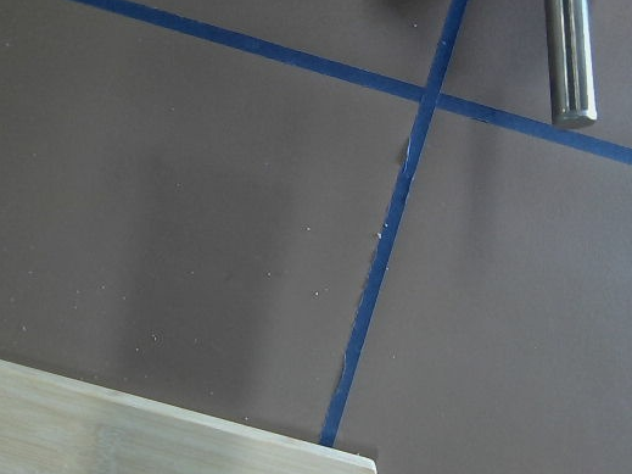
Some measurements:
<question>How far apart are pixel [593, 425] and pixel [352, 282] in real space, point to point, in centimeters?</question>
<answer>18.7 cm.</answer>
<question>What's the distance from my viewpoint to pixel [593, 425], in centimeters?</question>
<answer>37.0 cm.</answer>
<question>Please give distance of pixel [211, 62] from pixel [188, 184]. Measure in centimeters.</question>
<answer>8.1 cm.</answer>
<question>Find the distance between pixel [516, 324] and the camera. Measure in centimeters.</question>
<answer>36.9 cm.</answer>
